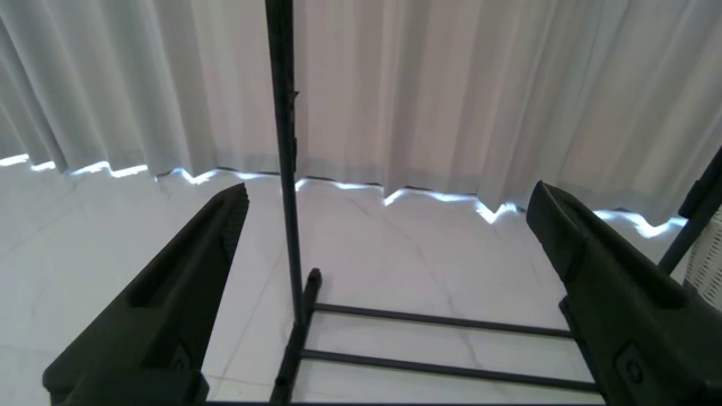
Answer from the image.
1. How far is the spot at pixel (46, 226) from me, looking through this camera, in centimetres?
around 122.4 cm
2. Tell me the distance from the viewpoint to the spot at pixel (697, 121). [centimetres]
around 118.0 cm
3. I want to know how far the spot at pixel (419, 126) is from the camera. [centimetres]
around 134.7 cm
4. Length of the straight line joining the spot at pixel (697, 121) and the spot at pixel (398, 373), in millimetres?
around 1249 mm
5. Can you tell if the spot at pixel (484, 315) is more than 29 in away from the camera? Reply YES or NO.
YES
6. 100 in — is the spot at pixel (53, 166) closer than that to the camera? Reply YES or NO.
YES
